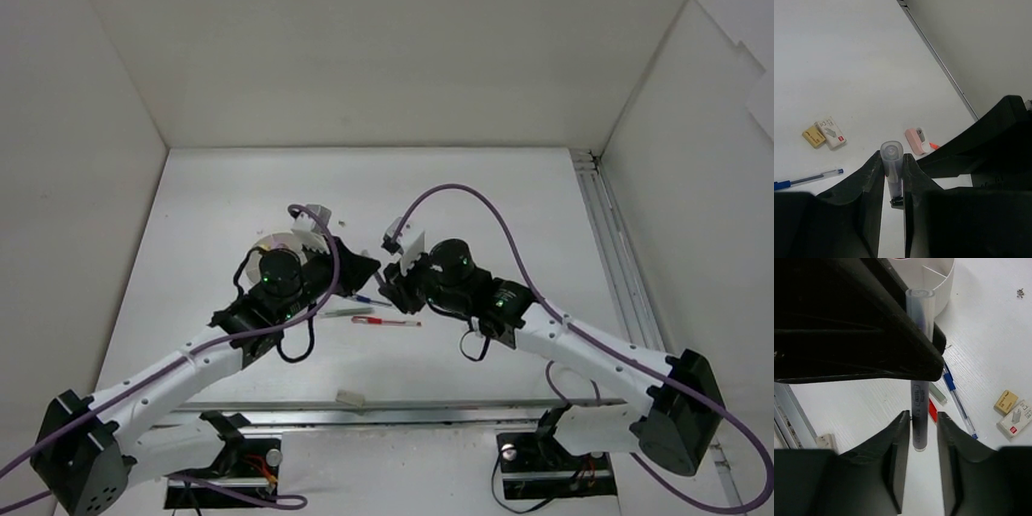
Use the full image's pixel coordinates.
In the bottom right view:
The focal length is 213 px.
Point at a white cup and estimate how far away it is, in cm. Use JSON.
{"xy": [941, 284], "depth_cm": 29.0}
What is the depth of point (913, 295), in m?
0.096
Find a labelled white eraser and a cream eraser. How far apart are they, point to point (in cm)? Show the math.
Labelled white eraser: pixel (1018, 418), depth ≈ 31.3 cm
Cream eraser: pixel (1005, 402), depth ≈ 32.3 cm
Difference in the image plane ≈ 2.7 cm
Depth difference = 32.3 − 31.3 = 1.0 cm
Straight-line distance = √(difference in the image plane² + depth difference²) = √(2.7² + 1.0²) = 2.9 cm
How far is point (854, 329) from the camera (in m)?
0.088
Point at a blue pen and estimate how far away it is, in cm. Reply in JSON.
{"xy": [959, 403], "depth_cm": 33.3}
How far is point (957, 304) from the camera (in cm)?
38.9
